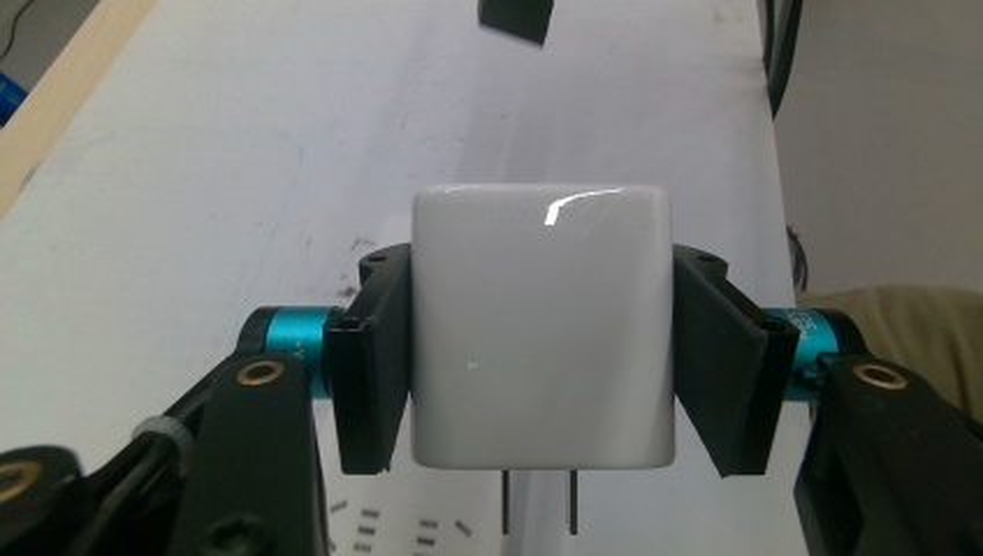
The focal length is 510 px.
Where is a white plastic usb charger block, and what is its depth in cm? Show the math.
Position in the image: (543, 258)
Opposite edges: (413, 327), (668, 327)
Apparent size = 668 - 413 = 255 px
True size ≈ 4.5 cm
Distance from the camera = focal length * true size / apparent size = 510 * 4.5 / 255 = 9.0 cm
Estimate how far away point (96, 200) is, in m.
0.345
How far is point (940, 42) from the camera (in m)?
1.152
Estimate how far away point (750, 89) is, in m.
0.338
